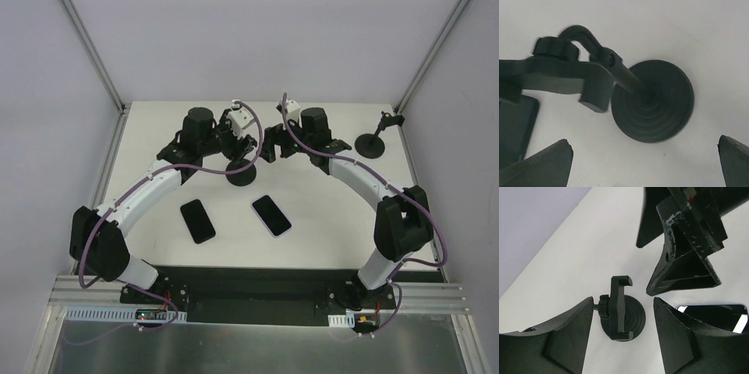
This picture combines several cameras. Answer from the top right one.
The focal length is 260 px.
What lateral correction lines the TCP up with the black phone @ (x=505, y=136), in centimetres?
It comes to 21.8 centimetres left.

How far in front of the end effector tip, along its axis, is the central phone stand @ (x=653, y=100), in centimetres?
About 14.1 centimetres, forward only.

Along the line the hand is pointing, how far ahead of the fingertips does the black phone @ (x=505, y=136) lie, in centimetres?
About 14.0 centimetres, forward only.

